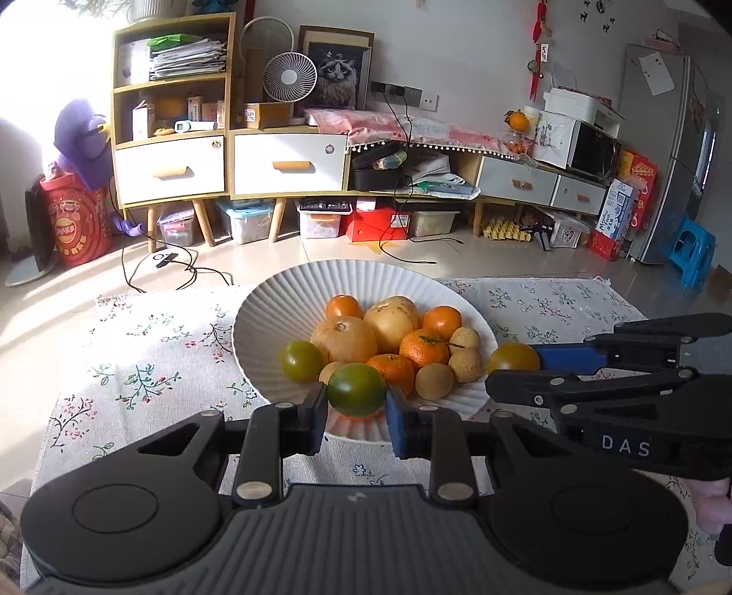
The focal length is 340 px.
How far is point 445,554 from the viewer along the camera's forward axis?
4.3 cm

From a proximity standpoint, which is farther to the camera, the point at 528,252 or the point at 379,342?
the point at 528,252

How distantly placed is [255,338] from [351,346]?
0.231ft

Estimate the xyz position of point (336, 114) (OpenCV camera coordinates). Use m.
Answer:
(-0.060, -0.635, 0.960)

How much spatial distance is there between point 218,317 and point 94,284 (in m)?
0.868

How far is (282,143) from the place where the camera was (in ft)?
2.989

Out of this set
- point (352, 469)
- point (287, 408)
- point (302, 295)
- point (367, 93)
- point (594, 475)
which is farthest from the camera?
point (367, 93)

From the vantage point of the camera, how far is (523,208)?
4.940 feet

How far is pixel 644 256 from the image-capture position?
1485 mm

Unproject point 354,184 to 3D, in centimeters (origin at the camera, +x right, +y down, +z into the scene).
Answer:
(-0.3, -42.6, 107.2)

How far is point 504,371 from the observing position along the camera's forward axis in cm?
16.4

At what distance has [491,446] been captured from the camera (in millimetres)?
87

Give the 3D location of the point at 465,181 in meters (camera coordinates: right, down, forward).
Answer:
(0.420, -0.503, 1.182)

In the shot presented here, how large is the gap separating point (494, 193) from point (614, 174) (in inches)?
34.09

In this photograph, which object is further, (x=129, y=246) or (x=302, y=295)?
(x=129, y=246)

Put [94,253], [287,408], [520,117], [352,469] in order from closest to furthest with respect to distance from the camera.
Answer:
1. [287,408]
2. [352,469]
3. [94,253]
4. [520,117]

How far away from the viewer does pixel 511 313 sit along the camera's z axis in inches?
14.24

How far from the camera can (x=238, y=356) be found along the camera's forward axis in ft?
0.690

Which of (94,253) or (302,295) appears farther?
(94,253)

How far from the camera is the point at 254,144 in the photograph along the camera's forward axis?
2.907ft

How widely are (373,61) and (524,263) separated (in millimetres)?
991

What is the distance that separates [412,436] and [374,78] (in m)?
1.355

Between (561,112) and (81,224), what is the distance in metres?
2.006
